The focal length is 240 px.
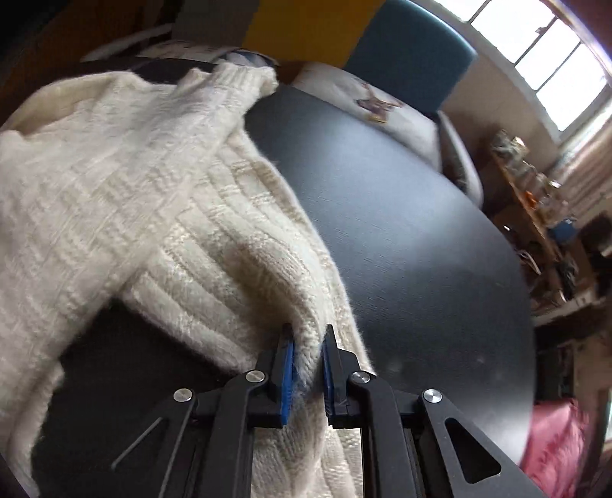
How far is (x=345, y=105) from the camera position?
53.8 cm

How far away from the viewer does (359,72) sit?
1.979 ft

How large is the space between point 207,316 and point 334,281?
7.5cm

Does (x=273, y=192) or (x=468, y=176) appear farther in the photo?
(x=468, y=176)

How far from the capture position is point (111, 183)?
0.322 feet

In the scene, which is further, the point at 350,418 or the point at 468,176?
the point at 468,176

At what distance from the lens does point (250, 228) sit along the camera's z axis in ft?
0.422

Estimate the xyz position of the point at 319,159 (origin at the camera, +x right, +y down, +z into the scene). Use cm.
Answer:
(1.6, -11.4, 22.8)

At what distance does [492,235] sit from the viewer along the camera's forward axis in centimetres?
33.9

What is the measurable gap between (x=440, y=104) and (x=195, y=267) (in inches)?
38.67

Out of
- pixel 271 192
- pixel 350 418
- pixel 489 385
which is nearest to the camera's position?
pixel 350 418

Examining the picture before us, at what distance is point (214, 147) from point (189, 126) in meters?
0.026

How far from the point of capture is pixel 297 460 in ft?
0.276

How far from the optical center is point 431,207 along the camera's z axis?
271 mm

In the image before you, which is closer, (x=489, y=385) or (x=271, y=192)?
(x=271, y=192)

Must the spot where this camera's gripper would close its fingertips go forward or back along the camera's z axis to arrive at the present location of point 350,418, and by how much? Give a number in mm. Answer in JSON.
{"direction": "back", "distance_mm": 66}

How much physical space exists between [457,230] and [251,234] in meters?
0.291

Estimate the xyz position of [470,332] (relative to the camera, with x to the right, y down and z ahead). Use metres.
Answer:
(0.188, 0.072, 0.210)

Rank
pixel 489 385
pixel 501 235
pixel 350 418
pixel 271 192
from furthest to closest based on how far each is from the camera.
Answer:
pixel 501 235
pixel 489 385
pixel 271 192
pixel 350 418

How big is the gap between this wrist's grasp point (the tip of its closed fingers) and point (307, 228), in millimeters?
65

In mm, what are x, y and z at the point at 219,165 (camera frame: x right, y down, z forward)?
(-61, -74, 150)

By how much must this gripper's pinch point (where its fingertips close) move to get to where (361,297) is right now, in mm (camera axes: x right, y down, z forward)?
(43, -14, 50)

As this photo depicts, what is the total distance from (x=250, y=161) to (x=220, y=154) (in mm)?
26

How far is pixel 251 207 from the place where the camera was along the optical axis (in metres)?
0.140

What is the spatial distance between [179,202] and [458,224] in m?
0.345

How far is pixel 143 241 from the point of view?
10.6 centimetres

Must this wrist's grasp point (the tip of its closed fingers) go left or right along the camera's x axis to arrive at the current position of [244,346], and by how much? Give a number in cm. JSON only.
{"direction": "left", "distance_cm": 3.1}
